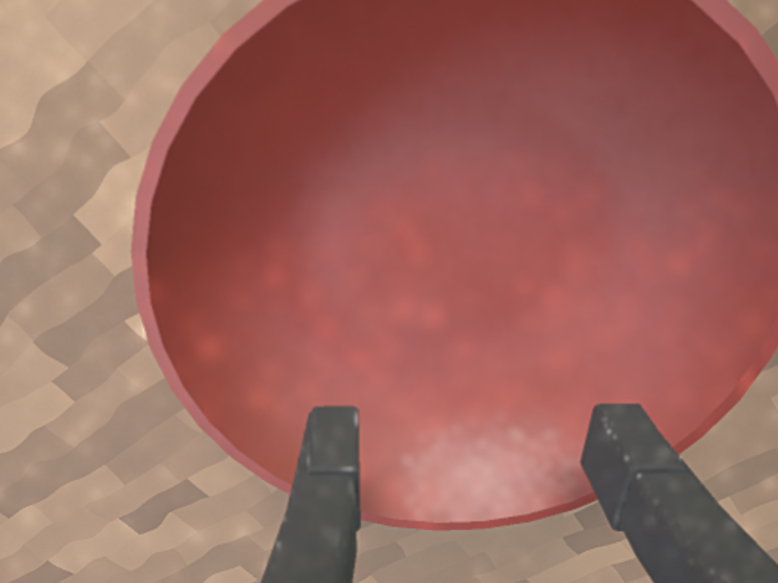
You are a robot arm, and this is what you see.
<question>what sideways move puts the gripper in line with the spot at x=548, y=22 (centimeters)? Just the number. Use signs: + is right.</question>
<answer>1.2</answer>
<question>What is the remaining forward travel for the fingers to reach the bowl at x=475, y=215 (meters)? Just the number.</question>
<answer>0.042</answer>
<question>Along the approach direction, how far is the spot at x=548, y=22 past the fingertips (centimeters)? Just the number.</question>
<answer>3.0</answer>
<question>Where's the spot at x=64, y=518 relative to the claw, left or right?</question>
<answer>left</answer>
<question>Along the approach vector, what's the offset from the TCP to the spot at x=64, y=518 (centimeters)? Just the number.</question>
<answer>4.6</answer>
